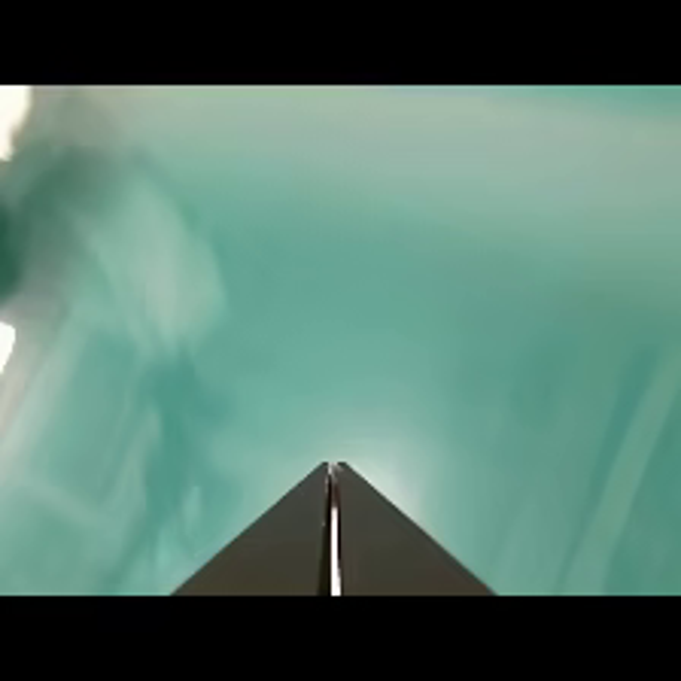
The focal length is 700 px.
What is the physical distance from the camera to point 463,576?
0.370 feet

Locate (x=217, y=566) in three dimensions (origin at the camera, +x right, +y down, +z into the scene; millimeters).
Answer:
(-13, 31, 114)

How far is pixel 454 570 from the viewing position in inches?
4.51

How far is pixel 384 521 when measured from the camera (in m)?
0.134

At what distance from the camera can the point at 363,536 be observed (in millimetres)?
127

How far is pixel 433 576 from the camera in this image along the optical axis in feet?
0.363

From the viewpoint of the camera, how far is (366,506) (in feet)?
0.465

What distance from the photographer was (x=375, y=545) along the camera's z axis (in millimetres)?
123

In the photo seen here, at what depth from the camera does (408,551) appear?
4.71 inches

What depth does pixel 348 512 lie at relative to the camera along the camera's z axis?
13.7cm
